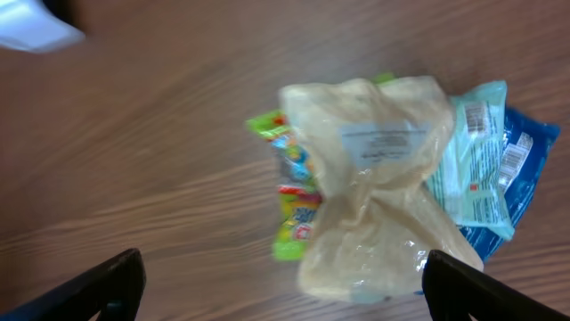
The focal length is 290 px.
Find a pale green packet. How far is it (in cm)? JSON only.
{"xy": [461, 184], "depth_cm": 24.4}
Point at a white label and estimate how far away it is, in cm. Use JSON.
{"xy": [377, 143], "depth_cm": 22.1}
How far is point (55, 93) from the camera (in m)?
0.366
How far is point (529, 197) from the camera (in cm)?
24.5
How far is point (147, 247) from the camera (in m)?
0.376
